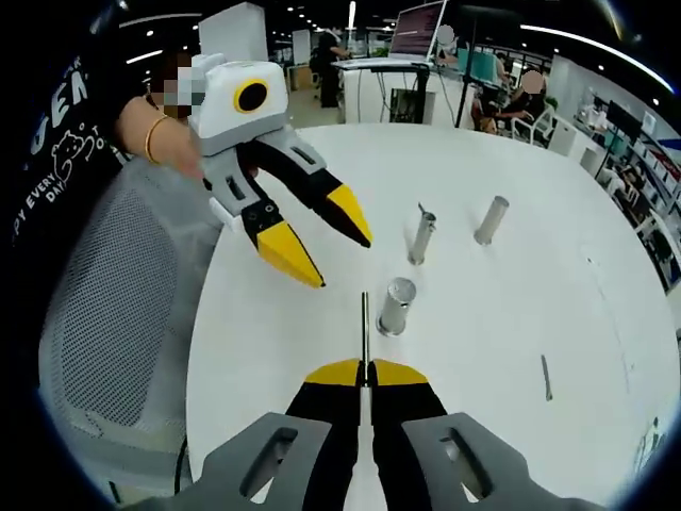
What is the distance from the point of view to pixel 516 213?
293mm

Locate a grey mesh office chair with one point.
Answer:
[117,308]

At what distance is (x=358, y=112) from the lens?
1.72 m

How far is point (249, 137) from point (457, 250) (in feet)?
0.80

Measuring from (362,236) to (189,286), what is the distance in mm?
273

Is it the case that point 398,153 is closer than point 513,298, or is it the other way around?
point 513,298

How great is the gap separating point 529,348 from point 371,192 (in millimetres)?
284

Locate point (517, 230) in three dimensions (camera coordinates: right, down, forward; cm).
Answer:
(24.0, -4.3, 26.9)

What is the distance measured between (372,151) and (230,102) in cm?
33.0

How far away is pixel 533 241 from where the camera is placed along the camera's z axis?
0.26 meters

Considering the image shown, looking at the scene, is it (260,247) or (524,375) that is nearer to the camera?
(260,247)

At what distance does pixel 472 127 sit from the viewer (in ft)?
5.69

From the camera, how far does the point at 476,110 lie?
1.59 meters

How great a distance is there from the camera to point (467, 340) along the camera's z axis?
7.17 inches

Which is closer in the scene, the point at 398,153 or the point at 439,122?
the point at 398,153

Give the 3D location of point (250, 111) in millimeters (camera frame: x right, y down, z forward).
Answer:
(-74, -105, 121)

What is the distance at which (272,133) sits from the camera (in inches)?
6.23

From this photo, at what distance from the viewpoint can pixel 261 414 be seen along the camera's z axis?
14.4cm
